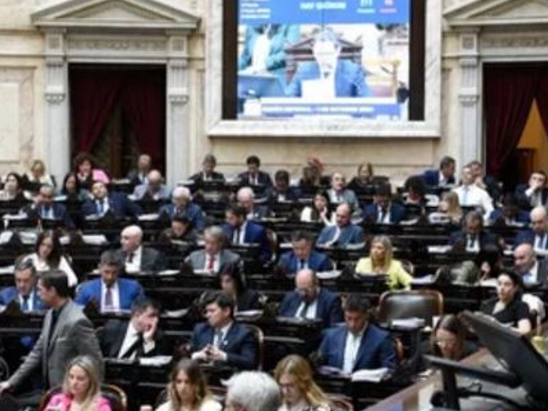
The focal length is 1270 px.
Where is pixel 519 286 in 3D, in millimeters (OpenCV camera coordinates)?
(1808, 593, 9240)

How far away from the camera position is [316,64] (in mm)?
19074

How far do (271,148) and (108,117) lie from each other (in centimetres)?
290

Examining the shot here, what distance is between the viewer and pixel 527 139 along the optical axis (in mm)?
20845

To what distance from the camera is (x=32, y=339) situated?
400 inches

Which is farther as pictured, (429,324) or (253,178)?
(253,178)

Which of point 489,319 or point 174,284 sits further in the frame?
point 174,284

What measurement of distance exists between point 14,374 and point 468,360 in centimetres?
601

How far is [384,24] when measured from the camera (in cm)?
1885

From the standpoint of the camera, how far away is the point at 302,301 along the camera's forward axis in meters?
10.4

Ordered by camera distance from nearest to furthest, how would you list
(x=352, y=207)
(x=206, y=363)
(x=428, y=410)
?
(x=428, y=410) → (x=206, y=363) → (x=352, y=207)

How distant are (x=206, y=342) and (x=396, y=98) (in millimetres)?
10254

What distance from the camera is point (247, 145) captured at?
19566 millimetres

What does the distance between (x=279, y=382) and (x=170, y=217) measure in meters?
8.61

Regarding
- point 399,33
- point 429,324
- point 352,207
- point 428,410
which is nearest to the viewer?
point 428,410

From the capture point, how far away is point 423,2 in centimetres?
1878

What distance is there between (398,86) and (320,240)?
17.7 feet

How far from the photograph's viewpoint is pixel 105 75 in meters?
20.5

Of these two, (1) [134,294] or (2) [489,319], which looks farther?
(1) [134,294]

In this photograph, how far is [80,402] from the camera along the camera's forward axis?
748 centimetres

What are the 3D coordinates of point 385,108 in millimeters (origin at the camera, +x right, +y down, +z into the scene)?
(1669, -1453, 18908)

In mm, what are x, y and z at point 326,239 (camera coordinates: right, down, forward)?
(584, 376, 14093)

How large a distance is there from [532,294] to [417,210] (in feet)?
17.5
